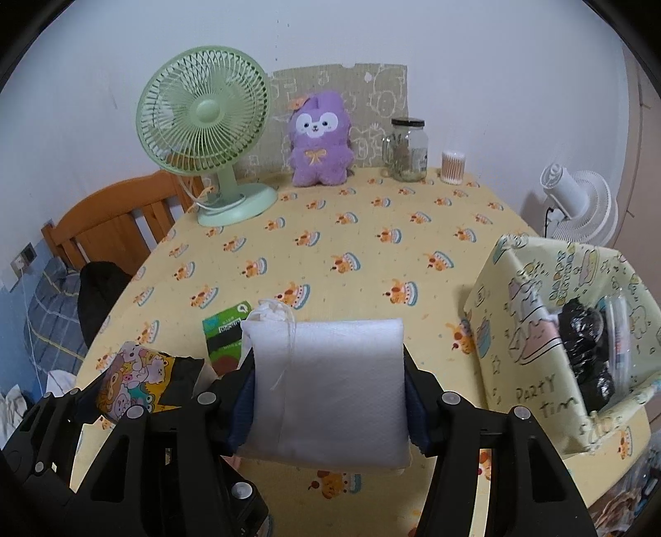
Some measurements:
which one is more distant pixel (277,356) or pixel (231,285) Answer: Pixel (231,285).
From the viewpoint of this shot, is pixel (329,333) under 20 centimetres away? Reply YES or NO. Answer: YES.
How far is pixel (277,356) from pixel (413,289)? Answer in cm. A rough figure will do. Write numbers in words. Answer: Twenty centimetres.
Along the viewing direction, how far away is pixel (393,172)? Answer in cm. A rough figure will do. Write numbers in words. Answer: Fifty-one centimetres.
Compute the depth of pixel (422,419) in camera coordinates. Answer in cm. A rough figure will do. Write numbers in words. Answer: Seven centimetres.
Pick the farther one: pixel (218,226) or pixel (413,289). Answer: Pixel (218,226).
